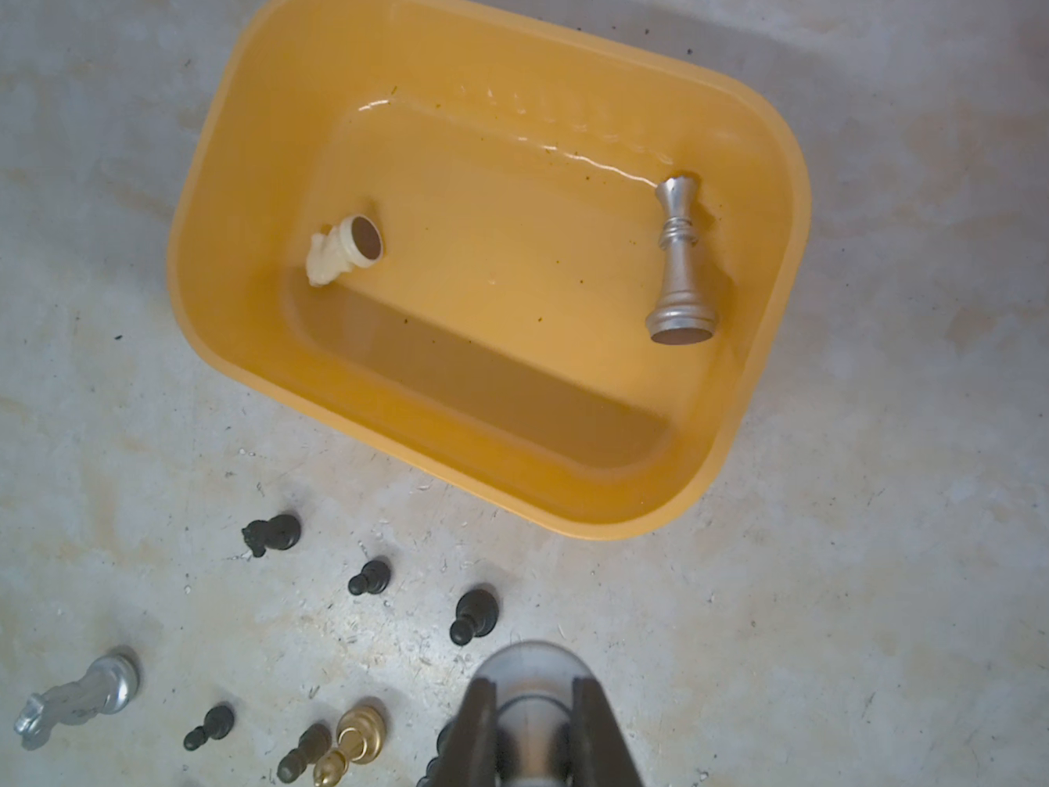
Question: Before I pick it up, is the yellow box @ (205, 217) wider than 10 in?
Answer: no

